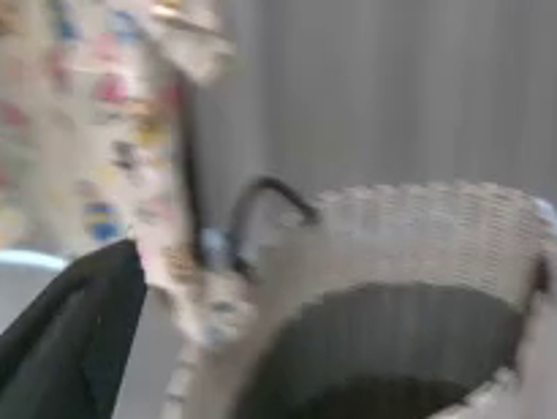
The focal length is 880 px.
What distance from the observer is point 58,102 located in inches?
32.17

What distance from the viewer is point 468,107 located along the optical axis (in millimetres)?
1630

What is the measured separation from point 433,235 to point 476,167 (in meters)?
0.64

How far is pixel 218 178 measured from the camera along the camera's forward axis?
162.6cm

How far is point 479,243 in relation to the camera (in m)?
1.11

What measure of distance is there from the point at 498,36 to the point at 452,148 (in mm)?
233

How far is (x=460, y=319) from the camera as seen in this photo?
3.790 ft

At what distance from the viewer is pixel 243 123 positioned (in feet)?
5.18

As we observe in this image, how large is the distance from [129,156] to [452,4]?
89.6 centimetres

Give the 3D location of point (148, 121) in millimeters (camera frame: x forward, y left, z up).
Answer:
(720, 100, 68)

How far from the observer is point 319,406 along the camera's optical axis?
1.19 meters

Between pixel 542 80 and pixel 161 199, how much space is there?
41.83 inches

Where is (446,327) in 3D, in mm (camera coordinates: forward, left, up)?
(1165, -228, -159)

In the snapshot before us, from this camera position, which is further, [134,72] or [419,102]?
[419,102]

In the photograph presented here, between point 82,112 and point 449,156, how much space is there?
1.02 metres

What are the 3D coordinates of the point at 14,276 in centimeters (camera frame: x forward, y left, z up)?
(166.8, 47.3, -12.4)

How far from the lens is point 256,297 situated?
979mm

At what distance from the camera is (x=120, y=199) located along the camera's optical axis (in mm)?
820

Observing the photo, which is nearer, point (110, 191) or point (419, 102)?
point (110, 191)

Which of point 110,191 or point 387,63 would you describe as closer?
point 110,191

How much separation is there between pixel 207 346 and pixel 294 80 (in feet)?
2.56
